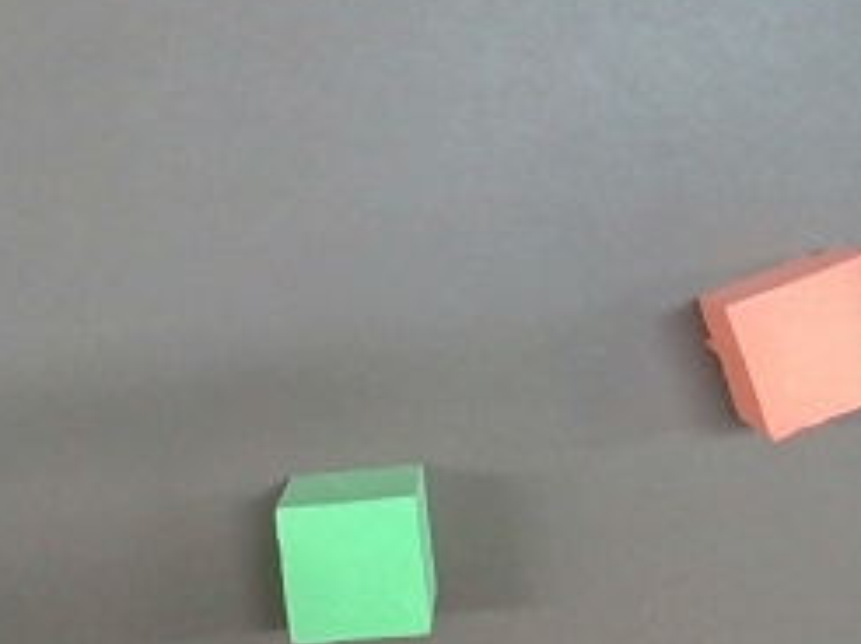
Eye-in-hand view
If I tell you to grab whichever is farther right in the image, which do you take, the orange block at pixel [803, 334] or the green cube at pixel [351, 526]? the orange block
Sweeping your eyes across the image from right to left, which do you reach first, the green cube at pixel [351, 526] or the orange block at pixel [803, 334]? the orange block
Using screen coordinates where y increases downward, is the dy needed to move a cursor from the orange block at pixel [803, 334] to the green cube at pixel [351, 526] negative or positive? positive
